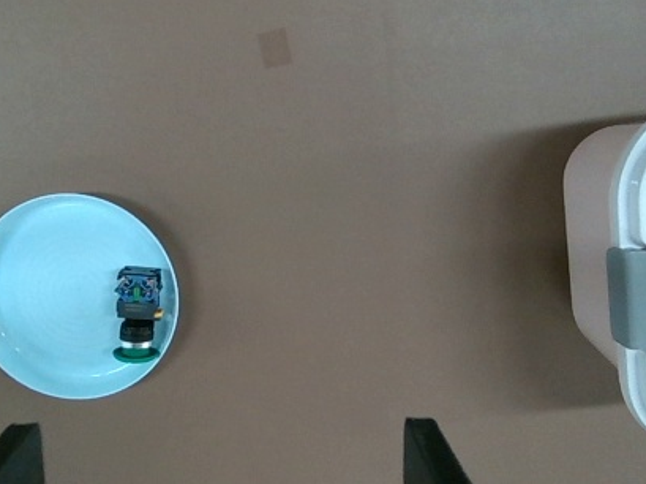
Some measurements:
Prompt: Find the left/right offset of the light blue plate @ (48, 288) relative to the tips of the gripper.
(A) left 0.185 m
(B) right 0.185 m
Response: (A) left 0.185 m

Prompt: What is the lateral distance, with direction, from the gripper tips to the grey clip @ (642, 296)?
(A) right 0.243 m
(B) left 0.243 m
Response: (A) right 0.243 m

Prompt: If the hand keeps moving straight where it points, how far until the fingertips are level with the grey clip @ (642, 296)?
(A) 1.784 m
(B) 0.876 m
(C) 0.431 m
(D) 0.211 m
Response: (D) 0.211 m

